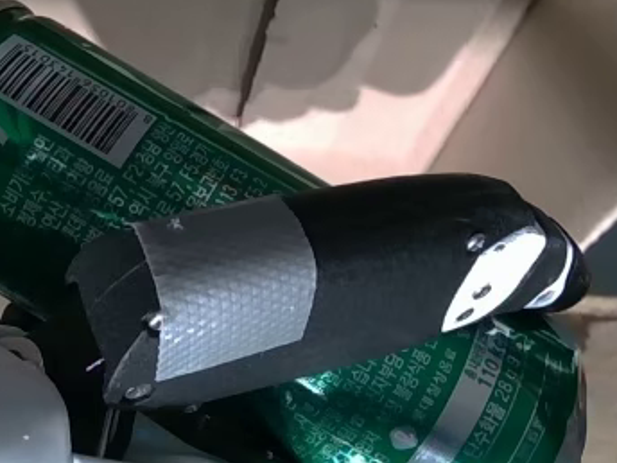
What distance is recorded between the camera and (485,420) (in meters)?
0.129

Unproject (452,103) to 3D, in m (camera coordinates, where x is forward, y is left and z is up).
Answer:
(0.307, -0.061, 0.054)

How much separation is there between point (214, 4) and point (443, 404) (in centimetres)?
18.4

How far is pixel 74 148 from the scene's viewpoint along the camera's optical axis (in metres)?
0.120

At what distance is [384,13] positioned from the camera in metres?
0.267

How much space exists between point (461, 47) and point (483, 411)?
0.613ft

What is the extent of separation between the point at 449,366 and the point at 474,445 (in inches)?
0.58

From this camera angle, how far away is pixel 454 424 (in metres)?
0.128

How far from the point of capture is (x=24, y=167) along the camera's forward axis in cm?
11.9

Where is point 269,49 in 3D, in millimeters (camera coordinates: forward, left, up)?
(277, 15, 71)

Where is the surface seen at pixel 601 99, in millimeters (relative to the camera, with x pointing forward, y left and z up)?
(224, -89, 40)

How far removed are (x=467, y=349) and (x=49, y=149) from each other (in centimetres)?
8.2

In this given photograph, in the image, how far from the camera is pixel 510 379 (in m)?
0.132

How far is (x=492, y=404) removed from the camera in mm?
130

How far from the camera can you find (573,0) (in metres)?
0.242

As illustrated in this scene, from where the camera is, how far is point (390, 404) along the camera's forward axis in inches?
5.02
